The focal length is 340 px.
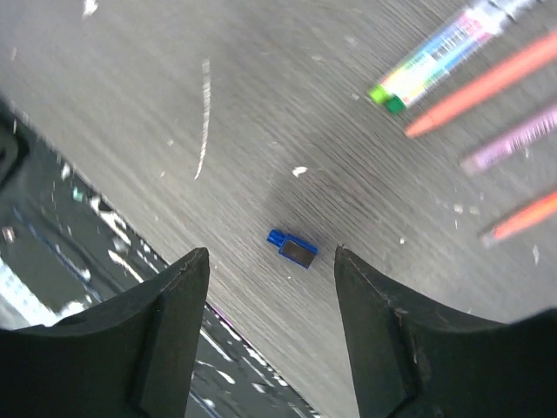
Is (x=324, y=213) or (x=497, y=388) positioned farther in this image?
(x=324, y=213)

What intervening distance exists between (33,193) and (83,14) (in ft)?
0.458

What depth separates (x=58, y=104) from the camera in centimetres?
25.4

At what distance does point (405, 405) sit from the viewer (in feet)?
0.241

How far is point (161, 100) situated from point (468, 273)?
23.2cm

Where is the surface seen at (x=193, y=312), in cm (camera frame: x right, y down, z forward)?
(-2.9, 3.6, 12.2)

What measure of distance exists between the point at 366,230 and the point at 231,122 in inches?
4.50

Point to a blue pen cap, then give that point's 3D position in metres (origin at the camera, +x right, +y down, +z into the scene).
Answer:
(291, 248), at (0.012, 0.023, 0.219)

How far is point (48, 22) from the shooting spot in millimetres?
248

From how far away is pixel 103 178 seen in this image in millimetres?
254

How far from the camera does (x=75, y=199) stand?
259 millimetres

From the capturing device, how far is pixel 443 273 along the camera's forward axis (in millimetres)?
213

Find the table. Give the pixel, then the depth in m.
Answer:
(261, 104), 0.224 m

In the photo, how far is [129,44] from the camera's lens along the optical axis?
9.34 inches

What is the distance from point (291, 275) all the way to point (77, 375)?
0.184m

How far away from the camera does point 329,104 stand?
0.215 m

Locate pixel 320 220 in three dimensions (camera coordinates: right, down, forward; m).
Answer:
(0.031, 0.005, 0.225)

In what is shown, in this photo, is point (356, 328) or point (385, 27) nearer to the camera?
point (356, 328)

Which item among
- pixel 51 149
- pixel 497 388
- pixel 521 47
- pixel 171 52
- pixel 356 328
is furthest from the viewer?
pixel 51 149
